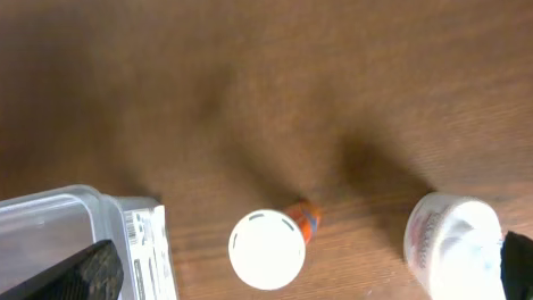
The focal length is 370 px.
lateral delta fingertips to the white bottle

right 80 millimeters

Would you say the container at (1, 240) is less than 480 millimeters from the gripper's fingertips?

yes

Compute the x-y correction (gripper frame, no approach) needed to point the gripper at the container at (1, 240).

left 268 millimeters, down 161 millimeters

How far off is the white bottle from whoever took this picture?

about 187 millimeters

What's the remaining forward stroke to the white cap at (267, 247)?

about 54 millimeters

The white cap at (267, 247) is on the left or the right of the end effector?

left

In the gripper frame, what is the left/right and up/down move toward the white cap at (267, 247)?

left 13 millimeters, down 46 millimeters

